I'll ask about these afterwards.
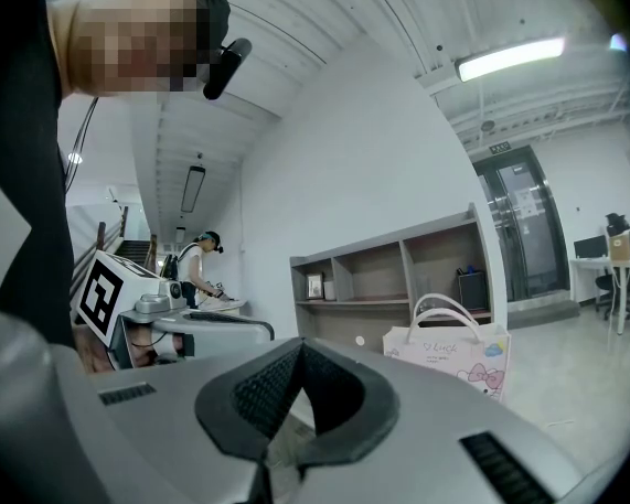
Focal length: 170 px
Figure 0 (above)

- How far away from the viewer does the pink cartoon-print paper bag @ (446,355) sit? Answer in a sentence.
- I'd estimate 32.7 centimeters.
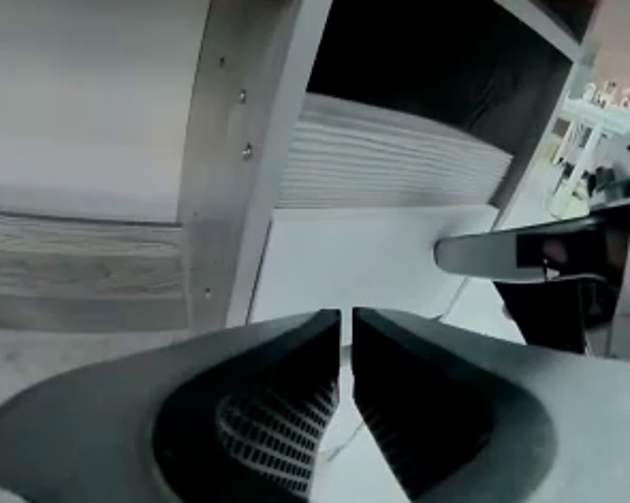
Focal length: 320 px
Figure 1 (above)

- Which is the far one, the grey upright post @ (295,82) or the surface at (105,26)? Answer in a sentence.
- That would be the surface at (105,26).
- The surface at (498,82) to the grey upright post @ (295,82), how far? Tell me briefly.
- Estimated: 21.3 centimeters.
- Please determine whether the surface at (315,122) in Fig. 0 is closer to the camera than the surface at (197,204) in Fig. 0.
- Yes.
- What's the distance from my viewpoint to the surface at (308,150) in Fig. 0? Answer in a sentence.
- The depth is 107.1 centimeters.
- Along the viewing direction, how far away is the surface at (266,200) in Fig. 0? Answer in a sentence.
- It's roughly 143.8 centimeters from the lens.
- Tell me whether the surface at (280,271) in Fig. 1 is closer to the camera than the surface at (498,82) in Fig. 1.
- Yes.
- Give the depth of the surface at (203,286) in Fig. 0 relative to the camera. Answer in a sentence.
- I'd say 140.7 centimeters.
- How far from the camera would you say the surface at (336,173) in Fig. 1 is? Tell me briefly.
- Somewhere near 16.3 centimeters.
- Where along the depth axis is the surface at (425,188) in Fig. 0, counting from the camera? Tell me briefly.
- 57.7 centimeters from the camera.
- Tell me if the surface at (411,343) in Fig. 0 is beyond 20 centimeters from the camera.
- Yes.
